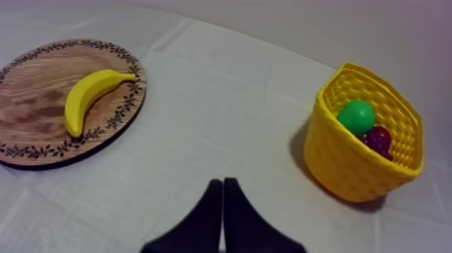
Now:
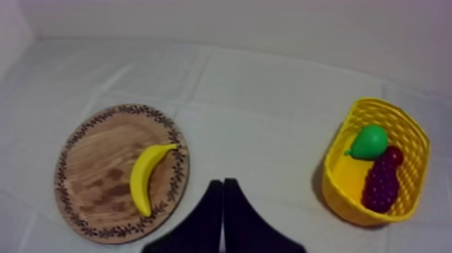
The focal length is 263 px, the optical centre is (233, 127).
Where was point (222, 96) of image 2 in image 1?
[196, 54]
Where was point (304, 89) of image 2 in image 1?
[282, 68]
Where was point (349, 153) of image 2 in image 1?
hidden
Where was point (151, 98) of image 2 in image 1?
[119, 42]
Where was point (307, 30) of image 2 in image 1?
[292, 17]
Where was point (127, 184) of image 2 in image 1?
[63, 105]
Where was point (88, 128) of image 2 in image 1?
[42, 52]
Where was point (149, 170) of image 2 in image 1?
[95, 91]
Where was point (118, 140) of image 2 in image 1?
[70, 67]
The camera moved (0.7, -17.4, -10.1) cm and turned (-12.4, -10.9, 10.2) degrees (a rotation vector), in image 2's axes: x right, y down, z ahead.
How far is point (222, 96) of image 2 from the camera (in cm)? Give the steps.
Same point in image 1: (196, 54)
Lens distortion: small
Corrected for the turn = (196, 54) rotated by (12.4, 10.9, -10.2) degrees = (227, -7)
Parallax in y = -7 - 96 = -103 px
Pixels from centre = -7 - 127 = -134 px
Depth = (focal length × move down - pixels from centre × move ahead) / parallax = (263 × (-17.4) - (-134) × (-10.1)) / (-103) = (-4576.2 - 1353.4) / (-103) = -5929.6 / (-103) = 57.6 cm
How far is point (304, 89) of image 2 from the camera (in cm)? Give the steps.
Same point in image 1: (282, 68)
Lens distortion: small
Corrected for the turn = (282, 68) rotated by (12.4, 10.9, -10.2) degrees = (324, -15)
Parallax in y = -15 - 89 = -104 px
Pixels from centre = -15 - 127 = -142 px
Depth = (focal length × move down - pixels from centre × move ahead) / parallax = (263 × (-17.4) - (-142) × (-10.1)) / (-104) = (-4576.2 - 1434.2) / (-104) = -6010.4 / (-104) = 57.8 cm
